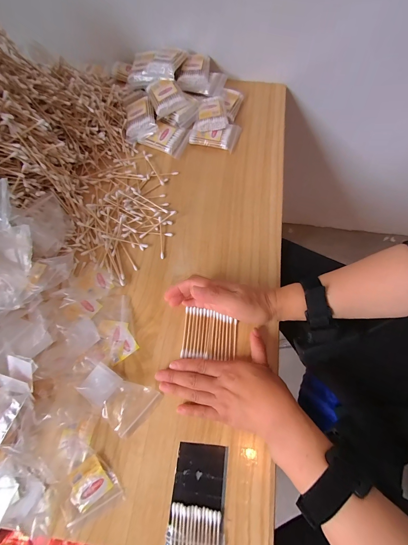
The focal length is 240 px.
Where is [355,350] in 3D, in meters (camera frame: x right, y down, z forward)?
(0.214, 0.110, 0.339)

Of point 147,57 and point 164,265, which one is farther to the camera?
point 147,57

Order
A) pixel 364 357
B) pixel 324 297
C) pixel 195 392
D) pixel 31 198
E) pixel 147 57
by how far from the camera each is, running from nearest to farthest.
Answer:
pixel 324 297 → pixel 195 392 → pixel 364 357 → pixel 31 198 → pixel 147 57

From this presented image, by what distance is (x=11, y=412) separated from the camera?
0.268 meters

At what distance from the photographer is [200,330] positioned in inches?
13.58

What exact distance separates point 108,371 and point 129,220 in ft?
0.765

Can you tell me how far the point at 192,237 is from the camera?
0.397 m

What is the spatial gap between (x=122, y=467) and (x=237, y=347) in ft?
0.660

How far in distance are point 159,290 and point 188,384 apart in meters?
0.138

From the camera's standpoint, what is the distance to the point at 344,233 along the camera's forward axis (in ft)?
3.303

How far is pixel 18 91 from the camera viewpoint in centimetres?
35.4

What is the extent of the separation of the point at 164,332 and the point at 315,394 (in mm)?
270

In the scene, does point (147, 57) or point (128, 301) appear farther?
point (147, 57)

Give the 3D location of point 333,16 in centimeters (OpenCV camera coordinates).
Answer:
(20.2, -40.0, 38.0)

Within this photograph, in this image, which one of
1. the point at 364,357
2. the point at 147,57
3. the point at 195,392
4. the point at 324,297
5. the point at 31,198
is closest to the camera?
the point at 324,297

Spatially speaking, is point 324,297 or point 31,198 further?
point 31,198

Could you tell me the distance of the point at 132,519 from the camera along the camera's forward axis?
0.286 m

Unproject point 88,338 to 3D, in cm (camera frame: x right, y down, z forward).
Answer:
(-15.9, 9.1, 33.3)

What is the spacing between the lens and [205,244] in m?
0.393

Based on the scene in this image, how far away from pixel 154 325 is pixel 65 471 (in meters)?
0.194

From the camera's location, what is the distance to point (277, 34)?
42.8cm

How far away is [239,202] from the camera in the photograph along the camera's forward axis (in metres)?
0.426

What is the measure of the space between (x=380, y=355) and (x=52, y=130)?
62.2 cm
